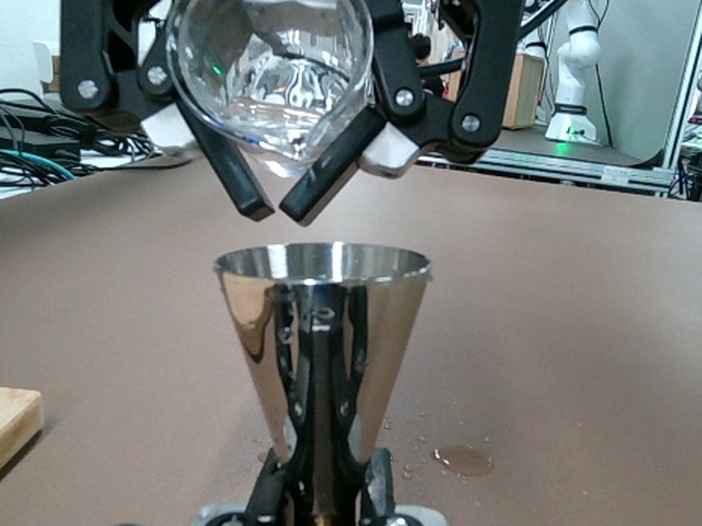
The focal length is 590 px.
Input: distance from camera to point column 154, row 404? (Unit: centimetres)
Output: approx. 30.1 cm
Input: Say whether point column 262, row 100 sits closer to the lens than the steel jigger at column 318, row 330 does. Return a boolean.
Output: false
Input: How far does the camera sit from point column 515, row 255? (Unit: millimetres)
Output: approx. 646 mm
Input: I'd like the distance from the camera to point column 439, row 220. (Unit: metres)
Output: approx. 0.778 m
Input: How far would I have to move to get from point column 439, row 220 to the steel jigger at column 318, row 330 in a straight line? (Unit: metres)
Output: approx. 0.683 m
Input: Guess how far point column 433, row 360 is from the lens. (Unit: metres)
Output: approx. 0.379 m
